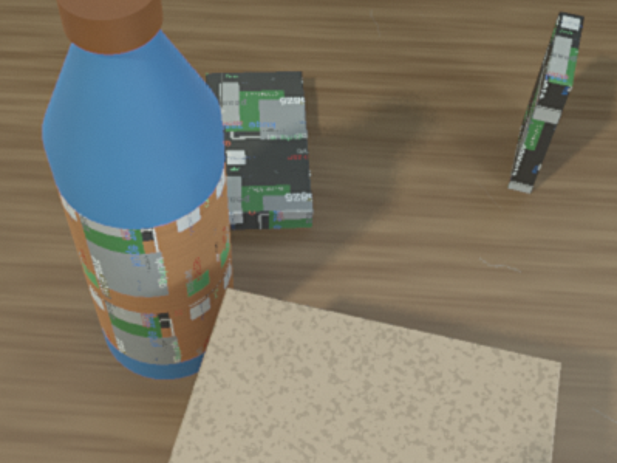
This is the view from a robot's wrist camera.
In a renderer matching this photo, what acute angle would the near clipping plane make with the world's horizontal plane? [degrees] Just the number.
35
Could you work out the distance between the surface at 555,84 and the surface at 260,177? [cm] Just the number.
15
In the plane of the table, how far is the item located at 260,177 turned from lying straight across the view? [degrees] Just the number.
87
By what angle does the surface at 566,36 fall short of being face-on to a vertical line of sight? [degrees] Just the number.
0
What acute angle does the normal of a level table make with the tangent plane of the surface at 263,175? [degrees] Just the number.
90
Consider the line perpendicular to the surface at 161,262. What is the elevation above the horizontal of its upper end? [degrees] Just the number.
0
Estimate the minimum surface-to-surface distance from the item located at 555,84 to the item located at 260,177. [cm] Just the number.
10
